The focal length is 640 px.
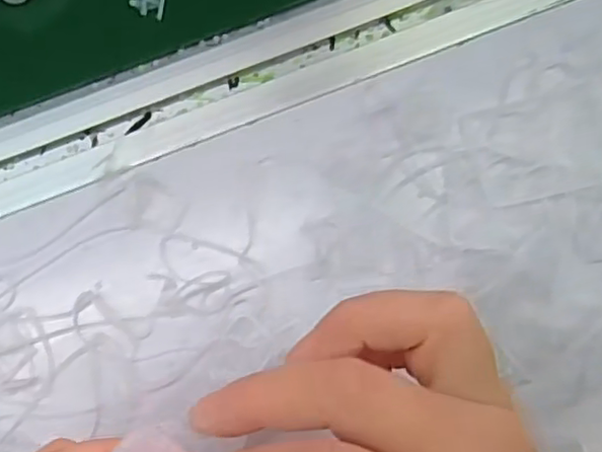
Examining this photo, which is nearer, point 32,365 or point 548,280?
point 32,365

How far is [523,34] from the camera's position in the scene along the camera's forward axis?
0.318 m

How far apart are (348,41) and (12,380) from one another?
214mm

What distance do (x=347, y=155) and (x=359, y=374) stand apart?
0.147 meters

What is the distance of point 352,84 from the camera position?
300mm

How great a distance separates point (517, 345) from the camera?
0.911 ft

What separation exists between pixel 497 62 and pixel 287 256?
0.129 m

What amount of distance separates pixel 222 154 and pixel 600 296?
16.8 centimetres

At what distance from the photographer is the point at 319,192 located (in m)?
0.286

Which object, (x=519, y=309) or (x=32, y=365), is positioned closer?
(x=32, y=365)

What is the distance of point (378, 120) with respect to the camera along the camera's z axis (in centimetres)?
29.6

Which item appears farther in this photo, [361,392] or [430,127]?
[430,127]

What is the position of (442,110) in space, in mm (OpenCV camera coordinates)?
(59, -49, 300)

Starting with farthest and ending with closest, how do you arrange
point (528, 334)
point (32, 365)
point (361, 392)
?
point (528, 334), point (32, 365), point (361, 392)

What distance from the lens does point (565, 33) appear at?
1.057ft

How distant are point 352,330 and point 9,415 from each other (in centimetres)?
16.0

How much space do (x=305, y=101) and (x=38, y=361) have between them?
0.163 m

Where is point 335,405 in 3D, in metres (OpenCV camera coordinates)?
(0.008, 0.044, 0.158)

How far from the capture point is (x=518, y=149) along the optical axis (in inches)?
11.84

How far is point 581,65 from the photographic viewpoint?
31.5 centimetres

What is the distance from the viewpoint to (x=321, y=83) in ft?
0.988

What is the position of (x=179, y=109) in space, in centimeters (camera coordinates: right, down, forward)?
(-5.6, -5.2, 29.4)

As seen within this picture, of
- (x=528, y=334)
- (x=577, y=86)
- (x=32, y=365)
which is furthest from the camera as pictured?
(x=577, y=86)
